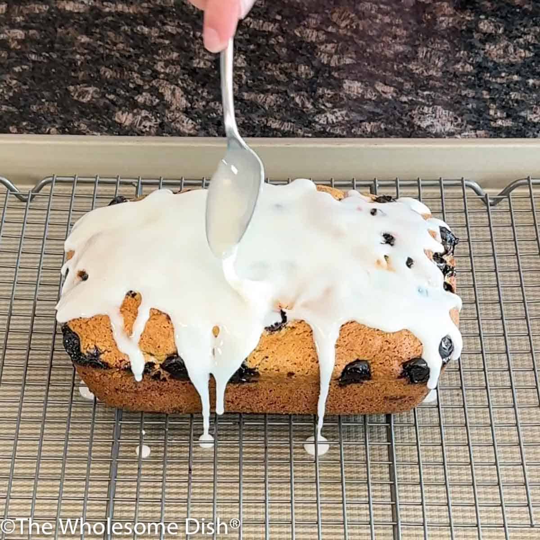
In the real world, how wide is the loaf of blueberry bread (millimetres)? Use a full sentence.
The breadth of the loaf of blueberry bread is about 123 millimeters.

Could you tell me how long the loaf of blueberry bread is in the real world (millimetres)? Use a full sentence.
Lengthwise, the loaf of blueberry bread comes in at around 219 millimeters.

